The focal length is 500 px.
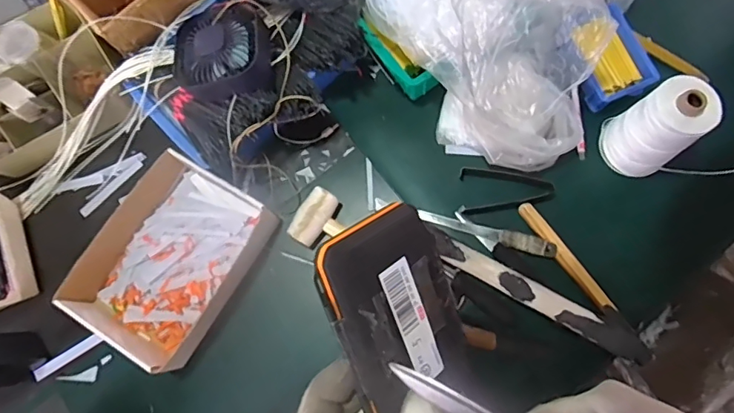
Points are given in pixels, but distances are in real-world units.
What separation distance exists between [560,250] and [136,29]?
0.684 meters

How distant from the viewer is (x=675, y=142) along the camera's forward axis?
605mm

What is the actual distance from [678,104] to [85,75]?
2.712 ft

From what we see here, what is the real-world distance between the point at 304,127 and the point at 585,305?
1.567ft

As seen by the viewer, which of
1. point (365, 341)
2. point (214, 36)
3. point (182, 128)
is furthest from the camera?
point (182, 128)

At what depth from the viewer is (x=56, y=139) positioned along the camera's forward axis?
30.63 inches

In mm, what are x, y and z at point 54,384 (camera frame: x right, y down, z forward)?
(-422, 239, 731)

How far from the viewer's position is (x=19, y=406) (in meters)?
0.730

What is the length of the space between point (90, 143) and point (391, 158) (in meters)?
0.450

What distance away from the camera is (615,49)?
28.86 inches

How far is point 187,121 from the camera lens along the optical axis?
2.275ft

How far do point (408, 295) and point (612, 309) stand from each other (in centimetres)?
50.7

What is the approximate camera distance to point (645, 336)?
4.415 feet

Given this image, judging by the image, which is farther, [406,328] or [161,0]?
[161,0]

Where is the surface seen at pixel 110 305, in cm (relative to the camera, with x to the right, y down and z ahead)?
(-35.7, 13.5, 73.9)

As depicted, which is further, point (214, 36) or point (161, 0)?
point (161, 0)

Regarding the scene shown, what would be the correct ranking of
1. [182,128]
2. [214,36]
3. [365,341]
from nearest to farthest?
[365,341] → [214,36] → [182,128]

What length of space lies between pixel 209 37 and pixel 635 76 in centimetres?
62.0

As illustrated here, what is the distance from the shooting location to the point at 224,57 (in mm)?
630

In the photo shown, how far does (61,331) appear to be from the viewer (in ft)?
2.525

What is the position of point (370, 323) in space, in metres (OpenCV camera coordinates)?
(0.003, 0.061, 0.269)

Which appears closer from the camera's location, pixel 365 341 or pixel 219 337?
pixel 365 341

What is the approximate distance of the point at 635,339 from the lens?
65.2 centimetres
